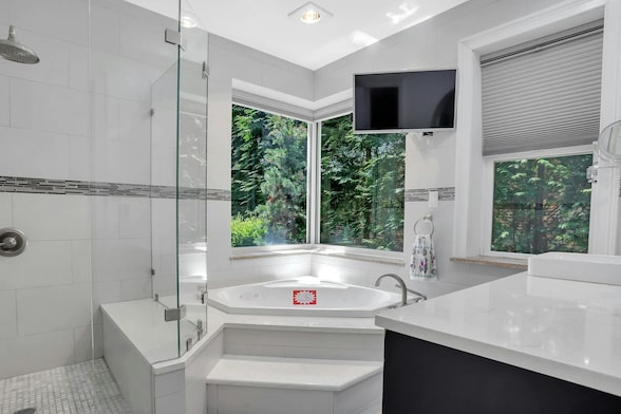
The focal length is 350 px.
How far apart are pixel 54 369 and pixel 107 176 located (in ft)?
3.86

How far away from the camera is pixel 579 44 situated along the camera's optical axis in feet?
6.90

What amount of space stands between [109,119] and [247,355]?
1.71 meters

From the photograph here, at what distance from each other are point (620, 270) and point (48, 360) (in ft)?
9.09

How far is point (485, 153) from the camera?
257cm

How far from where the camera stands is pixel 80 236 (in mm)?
2171

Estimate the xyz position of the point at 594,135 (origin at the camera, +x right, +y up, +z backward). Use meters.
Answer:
(1.65, 0.41, -2.05)

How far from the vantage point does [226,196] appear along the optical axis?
3055mm

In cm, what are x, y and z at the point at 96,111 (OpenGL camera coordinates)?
(-134, 60, -214)

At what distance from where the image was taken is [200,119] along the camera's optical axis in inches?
80.8

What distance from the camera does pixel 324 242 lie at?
152 inches

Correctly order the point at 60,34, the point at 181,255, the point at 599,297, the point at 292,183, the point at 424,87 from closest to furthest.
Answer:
1. the point at 599,297
2. the point at 181,255
3. the point at 60,34
4. the point at 424,87
5. the point at 292,183

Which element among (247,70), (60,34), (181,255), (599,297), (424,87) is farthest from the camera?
(247,70)

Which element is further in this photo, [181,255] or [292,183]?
[292,183]

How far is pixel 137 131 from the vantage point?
2.09 metres

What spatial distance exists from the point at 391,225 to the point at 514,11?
70.7 inches

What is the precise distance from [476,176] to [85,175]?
8.83 ft

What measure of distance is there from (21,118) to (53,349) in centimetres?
136

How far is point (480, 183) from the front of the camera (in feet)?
8.44

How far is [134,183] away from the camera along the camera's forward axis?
83.4 inches

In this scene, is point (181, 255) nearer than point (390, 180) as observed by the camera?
Yes

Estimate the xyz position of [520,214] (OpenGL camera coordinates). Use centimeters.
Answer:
(144, -5, -241)

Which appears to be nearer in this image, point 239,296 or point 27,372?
point 27,372
